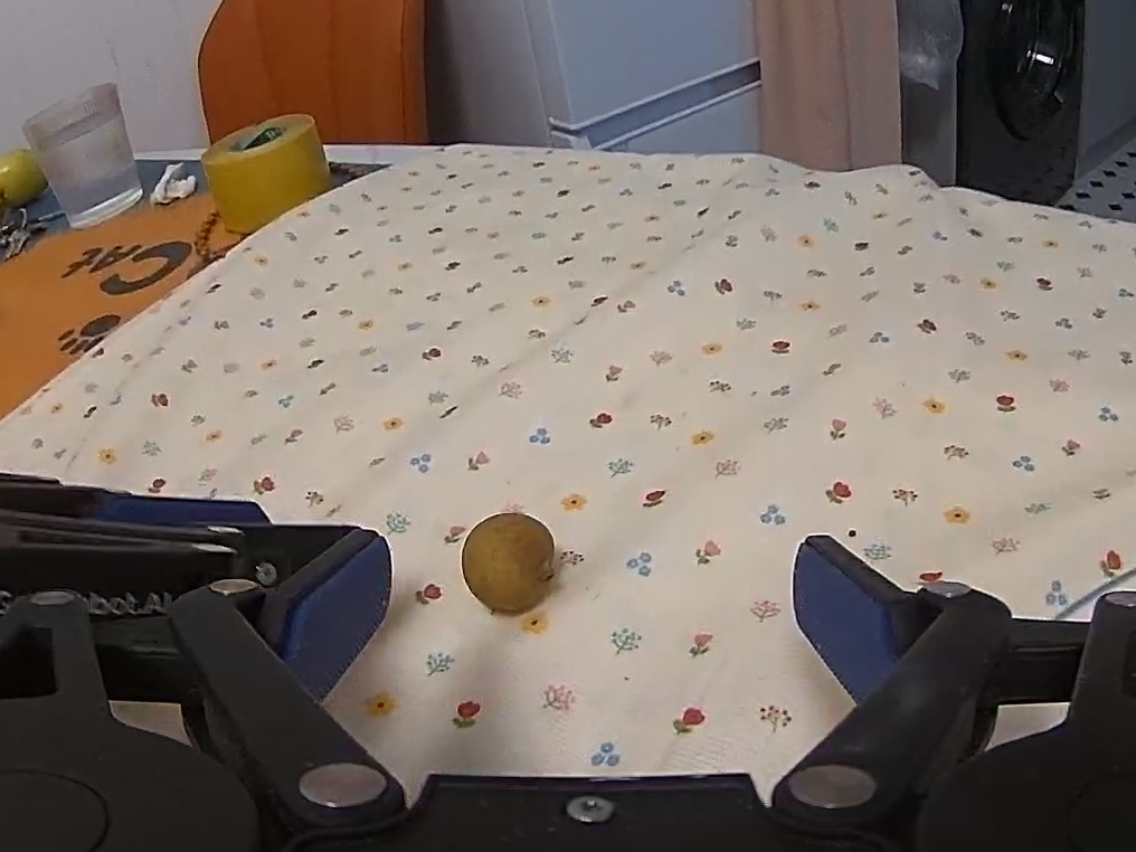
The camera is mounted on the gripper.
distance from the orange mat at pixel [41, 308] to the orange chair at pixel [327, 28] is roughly 73.7 cm
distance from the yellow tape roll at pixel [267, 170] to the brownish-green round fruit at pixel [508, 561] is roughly 35.8 cm
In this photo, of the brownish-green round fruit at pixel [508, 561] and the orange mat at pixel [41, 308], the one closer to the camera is the brownish-green round fruit.
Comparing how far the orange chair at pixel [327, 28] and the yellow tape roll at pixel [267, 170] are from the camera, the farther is the orange chair.
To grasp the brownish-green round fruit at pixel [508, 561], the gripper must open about 2.6 cm.
